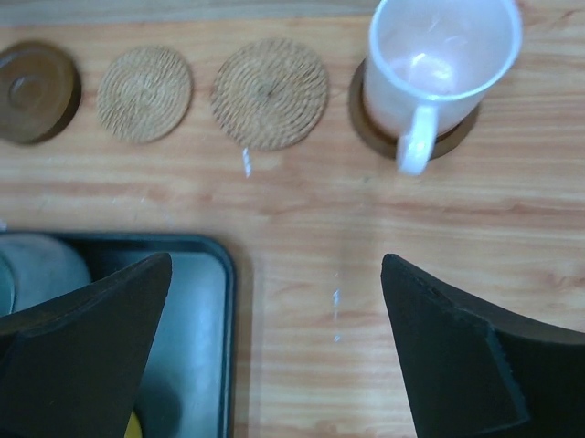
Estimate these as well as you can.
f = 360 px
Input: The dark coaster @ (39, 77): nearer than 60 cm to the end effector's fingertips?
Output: yes
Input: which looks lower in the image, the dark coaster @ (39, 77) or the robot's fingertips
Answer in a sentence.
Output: The robot's fingertips are lower in the image.
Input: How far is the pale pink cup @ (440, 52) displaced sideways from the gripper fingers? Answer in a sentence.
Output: It's 12.3 cm right.
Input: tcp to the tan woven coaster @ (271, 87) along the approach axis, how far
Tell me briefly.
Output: About 21.8 cm.
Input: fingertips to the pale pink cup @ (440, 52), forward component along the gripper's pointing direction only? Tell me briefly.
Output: Approximately 19.3 cm.
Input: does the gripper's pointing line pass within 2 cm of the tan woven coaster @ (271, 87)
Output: no
